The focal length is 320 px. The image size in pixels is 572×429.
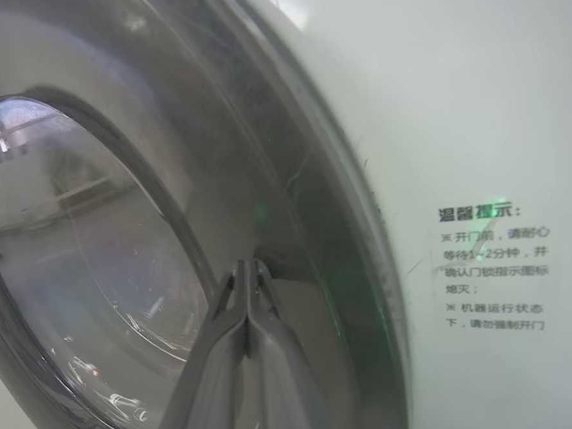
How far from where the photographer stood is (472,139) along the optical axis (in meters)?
0.089

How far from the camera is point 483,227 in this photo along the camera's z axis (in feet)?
0.312

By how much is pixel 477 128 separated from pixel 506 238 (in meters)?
0.031

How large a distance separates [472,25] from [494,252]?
0.193ft

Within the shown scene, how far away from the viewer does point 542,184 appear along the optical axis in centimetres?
8.7

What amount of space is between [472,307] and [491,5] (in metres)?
0.080

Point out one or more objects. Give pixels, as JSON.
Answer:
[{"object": "washing machine door", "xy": [113, 231]}]

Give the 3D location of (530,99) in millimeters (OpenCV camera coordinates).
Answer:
(57, -27, 82)

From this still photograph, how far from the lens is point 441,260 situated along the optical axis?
3.97 inches

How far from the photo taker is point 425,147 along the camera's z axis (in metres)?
0.094

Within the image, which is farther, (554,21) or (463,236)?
(463,236)

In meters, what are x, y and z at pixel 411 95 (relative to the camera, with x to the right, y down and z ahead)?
(0.033, -0.032, 0.090)

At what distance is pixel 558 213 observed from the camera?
88 mm

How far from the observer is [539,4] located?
7.6cm

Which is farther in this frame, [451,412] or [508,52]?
[451,412]

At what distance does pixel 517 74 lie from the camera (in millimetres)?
82
